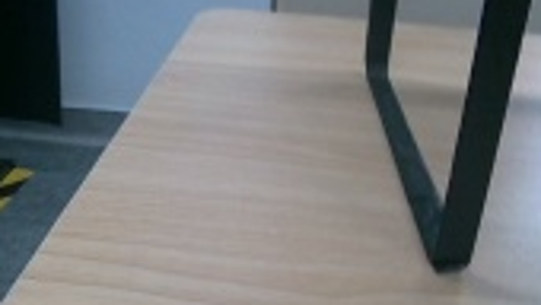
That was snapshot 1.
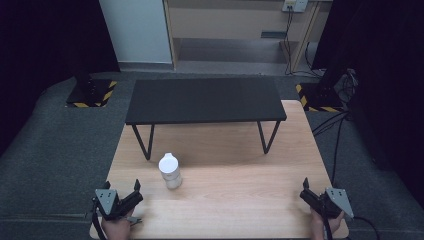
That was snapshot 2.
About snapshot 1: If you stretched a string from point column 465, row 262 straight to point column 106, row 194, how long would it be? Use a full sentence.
The 3D distance between point column 465, row 262 and point column 106, row 194 comes to 0.15 m.
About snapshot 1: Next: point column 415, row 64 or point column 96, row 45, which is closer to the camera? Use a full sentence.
Between point column 415, row 64 and point column 96, row 45, the one closer to the camera is point column 415, row 64.
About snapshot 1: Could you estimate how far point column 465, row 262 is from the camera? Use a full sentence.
The camera sees point column 465, row 262 at a depth of 0.25 m.
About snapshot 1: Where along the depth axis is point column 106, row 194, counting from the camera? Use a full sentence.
From the look of it, point column 106, row 194 is 0.29 m from the camera.
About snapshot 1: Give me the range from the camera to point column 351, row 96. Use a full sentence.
The camera depth at point column 351, row 96 is 0.41 m.
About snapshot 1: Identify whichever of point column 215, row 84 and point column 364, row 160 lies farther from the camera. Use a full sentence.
Of point column 215, row 84 and point column 364, row 160, the more distant from the viewpoint is point column 215, row 84.
